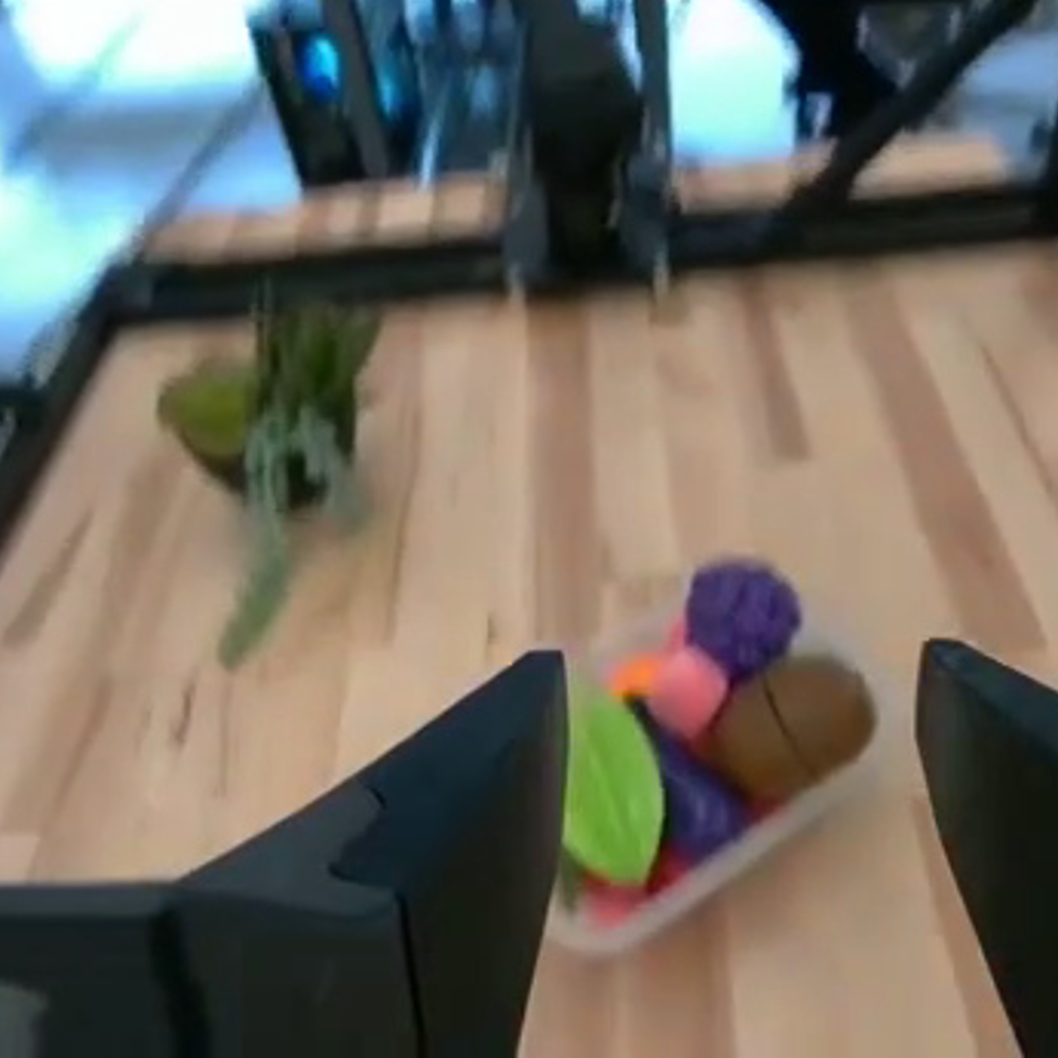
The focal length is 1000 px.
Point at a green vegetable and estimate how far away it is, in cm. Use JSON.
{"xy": [611, 832], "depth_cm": 35.9}
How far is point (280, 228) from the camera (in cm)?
83.1
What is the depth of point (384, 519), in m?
0.59
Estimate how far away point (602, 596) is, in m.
0.54
